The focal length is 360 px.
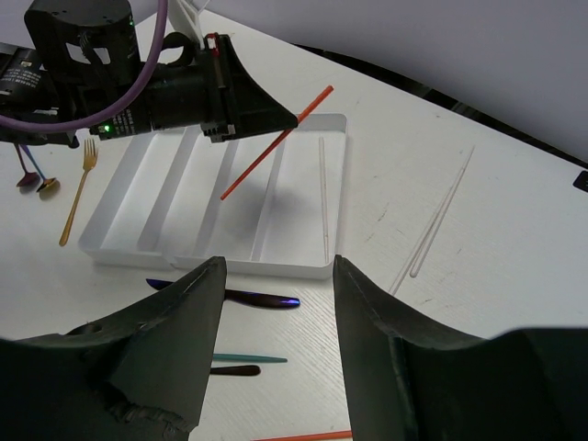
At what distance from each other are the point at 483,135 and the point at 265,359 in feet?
1.46

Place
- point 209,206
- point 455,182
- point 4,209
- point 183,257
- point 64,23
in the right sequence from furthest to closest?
point 4,209 > point 209,206 > point 455,182 > point 183,257 > point 64,23

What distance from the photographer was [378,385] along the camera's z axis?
2.92 inches

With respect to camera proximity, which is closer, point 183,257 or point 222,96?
point 222,96

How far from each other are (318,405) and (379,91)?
1.655 ft

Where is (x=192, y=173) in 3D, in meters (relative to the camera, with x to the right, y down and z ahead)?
(-0.165, -0.085, 0.582)

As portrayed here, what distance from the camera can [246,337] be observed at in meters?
0.43

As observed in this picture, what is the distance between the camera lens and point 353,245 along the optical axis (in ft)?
1.55

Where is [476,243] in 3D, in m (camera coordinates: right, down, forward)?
(0.227, 0.021, 0.447)

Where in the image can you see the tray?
(230, 264)

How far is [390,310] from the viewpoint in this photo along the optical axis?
0.293 ft

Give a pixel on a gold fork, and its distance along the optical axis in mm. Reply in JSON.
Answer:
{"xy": [78, 188], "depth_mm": 612}

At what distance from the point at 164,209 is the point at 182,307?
0.49 m

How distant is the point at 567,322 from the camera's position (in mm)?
383

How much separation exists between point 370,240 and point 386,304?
0.39 metres

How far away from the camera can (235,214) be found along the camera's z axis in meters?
0.53

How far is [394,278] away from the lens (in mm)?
439

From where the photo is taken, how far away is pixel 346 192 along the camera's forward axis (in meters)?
0.52

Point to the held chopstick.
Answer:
[276, 142]

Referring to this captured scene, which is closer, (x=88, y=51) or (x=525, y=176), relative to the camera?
(x=88, y=51)
